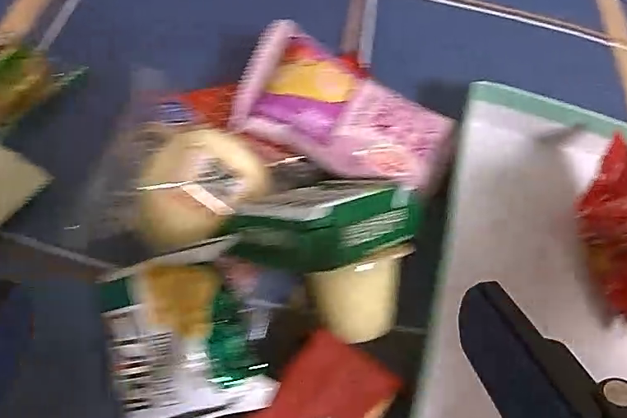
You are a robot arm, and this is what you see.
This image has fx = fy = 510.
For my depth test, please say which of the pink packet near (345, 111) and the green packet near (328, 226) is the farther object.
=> The pink packet
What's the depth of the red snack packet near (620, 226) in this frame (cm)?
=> 17.8 cm
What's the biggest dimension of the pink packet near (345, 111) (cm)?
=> 10.2 cm
